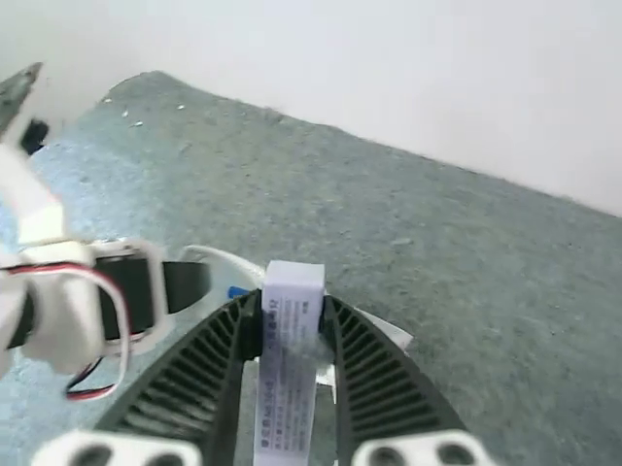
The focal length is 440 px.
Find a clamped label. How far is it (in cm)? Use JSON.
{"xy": [293, 296], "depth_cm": 12.5}
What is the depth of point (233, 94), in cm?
71.4
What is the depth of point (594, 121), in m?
0.468
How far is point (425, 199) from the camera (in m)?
0.549
